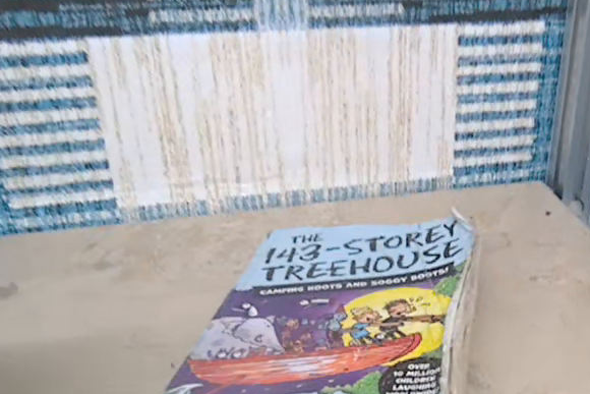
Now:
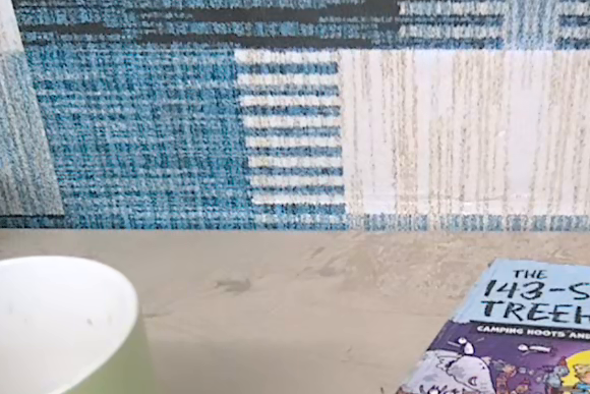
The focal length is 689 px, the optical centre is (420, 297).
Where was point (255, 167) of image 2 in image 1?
[8, 169]
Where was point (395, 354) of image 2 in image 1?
[181, 331]
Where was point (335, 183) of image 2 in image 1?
[101, 178]
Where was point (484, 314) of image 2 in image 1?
[266, 279]
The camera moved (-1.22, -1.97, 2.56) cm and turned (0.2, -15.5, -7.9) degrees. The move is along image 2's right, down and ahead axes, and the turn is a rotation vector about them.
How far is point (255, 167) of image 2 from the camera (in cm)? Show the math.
In image 1: (8, 169)
Lens distortion: small, but non-square pixels can throw off triangulation
Estimated depth: about 49.8 cm
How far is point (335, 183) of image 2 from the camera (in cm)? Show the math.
In image 1: (101, 178)
Lens distortion: small, but non-square pixels can throw off triangulation
Estimated depth: about 50.2 cm
